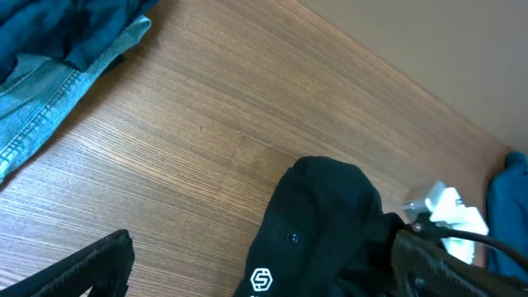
How big is the sideways gap from the hand to the black cloth located at (67, 30), and which way? No need to be exact. 7in left
The gripper needs to line up with the blue garment located at (44, 87); what side-to-side move does that take? No need to be exact. 8in left
wrist view, fingers at the black cloth located at (67, 30), up or down? up
How far back from the lens is the small white logo? No need to be exact. 11in
Which way and how far, horizontally and vertically, to line the fingers up with the small white logo? No need to be exact. 0in left and 7in down
How far should I advance the hand so its fingertips are level with the blue garment located at (44, 87)? No need to be exact. 7in
depth of the black cloth located at (67, 30)
No need to be exact. 9in
camera view, up or down, to get the fingers pointed at the blue garment located at (44, 87) up
